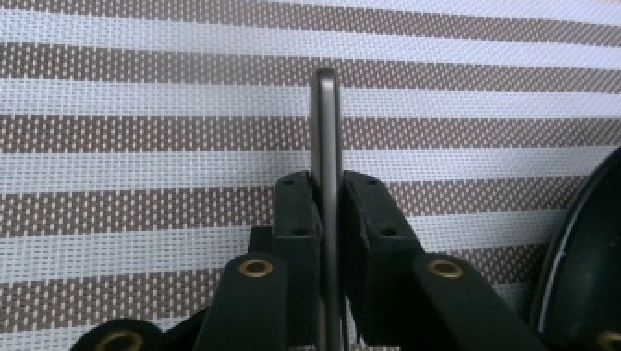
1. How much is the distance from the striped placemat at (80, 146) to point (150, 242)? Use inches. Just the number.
1.3
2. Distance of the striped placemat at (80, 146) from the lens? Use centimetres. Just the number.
10.6
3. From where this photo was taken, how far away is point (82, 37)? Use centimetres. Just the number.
11.7
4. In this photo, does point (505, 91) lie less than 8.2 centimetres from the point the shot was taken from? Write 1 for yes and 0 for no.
0
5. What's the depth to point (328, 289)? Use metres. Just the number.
0.088
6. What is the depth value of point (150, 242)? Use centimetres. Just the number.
10.2
